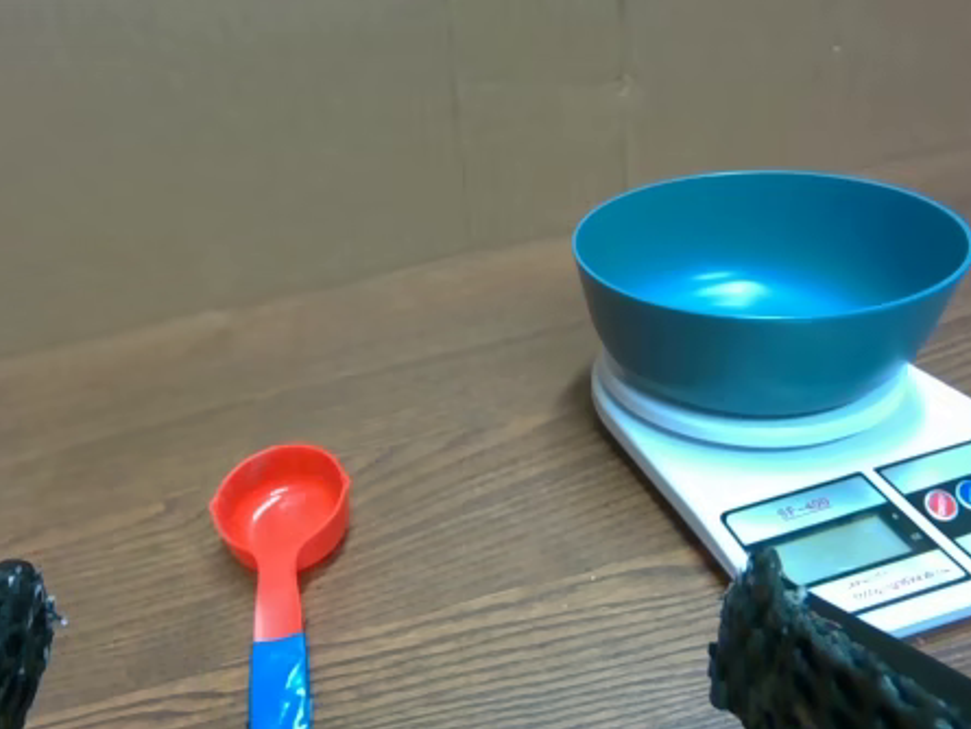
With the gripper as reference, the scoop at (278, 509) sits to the left.
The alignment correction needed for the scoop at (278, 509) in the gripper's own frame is 6 cm left and 15 cm down.
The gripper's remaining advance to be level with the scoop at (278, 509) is 21 cm.
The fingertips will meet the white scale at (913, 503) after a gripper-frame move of 21 cm right, 11 cm down and 16 cm forward.
